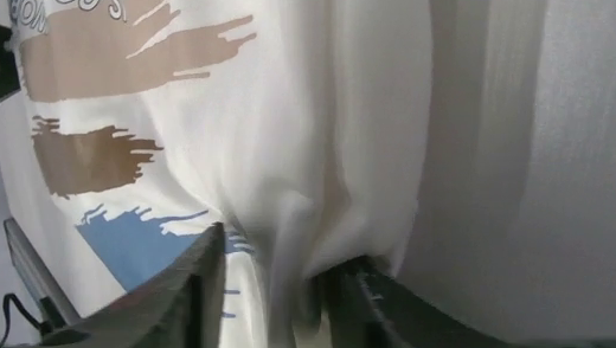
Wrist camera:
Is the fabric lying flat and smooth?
No, the fabric is bunched up and creased.
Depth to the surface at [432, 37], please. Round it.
around 11cm
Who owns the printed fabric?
Can't tell from the photo.
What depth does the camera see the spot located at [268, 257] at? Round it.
around 14cm
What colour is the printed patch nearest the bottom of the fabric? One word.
Blue
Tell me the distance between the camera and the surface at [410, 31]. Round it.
around 10cm
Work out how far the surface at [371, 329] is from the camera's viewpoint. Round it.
around 8cm
